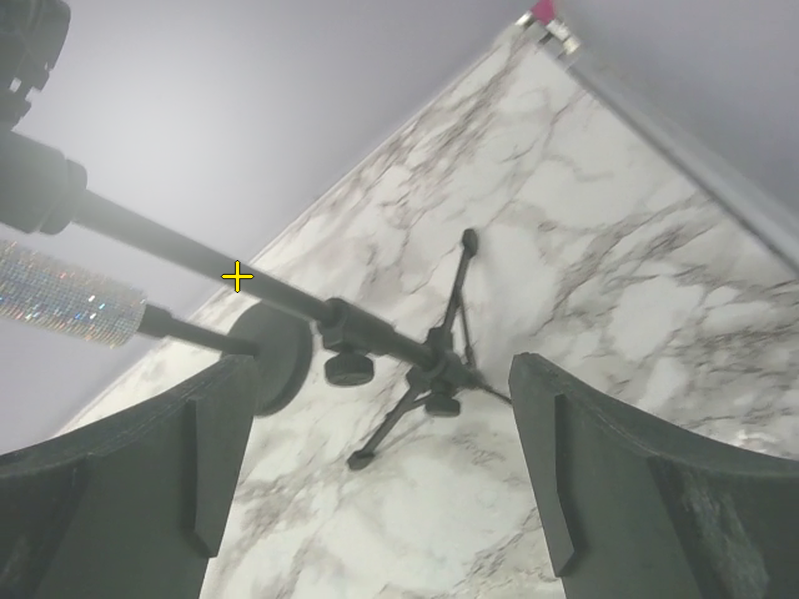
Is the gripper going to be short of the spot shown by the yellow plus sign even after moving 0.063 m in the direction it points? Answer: No.
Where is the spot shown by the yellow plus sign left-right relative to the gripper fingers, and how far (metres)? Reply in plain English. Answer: My estimate is 0.051 m to the left.
